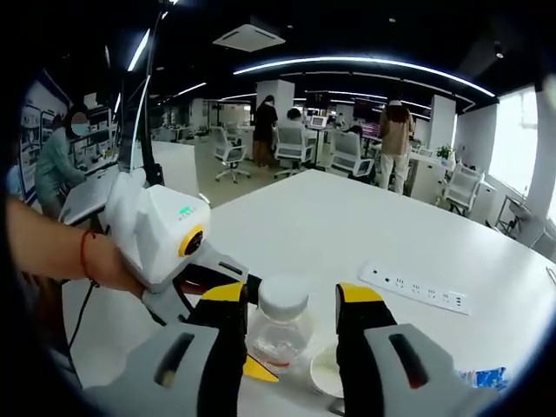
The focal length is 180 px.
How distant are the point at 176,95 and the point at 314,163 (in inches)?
179.09

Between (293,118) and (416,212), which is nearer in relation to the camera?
(416,212)

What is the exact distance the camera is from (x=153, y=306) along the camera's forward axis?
92mm

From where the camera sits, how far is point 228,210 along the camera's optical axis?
53.2 centimetres

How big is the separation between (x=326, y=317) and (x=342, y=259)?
15.1 centimetres

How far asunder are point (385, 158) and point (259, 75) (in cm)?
464.6

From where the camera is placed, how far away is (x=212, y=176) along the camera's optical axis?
2999 mm

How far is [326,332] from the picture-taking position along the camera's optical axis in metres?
0.219

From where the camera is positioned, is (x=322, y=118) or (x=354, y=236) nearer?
(x=354, y=236)

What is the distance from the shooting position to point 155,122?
3933mm

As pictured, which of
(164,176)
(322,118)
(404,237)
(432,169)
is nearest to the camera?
(404,237)

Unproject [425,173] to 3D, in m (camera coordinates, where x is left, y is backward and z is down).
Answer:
(-2.141, -2.240, -0.457)

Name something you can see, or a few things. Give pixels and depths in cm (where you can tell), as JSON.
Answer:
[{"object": "blue-and-white wrapper", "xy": [476, 378]}, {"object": "white power strip", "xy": [417, 287], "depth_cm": 27.8}, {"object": "bottle", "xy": [278, 334], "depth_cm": 10.7}]

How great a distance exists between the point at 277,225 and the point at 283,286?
37.5 centimetres

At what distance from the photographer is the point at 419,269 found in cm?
32.5

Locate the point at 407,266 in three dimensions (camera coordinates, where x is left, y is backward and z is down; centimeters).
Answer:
(-27.9, -34.0, 14.7)

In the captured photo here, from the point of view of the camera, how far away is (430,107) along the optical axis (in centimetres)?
380.2

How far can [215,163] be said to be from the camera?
12.047 ft
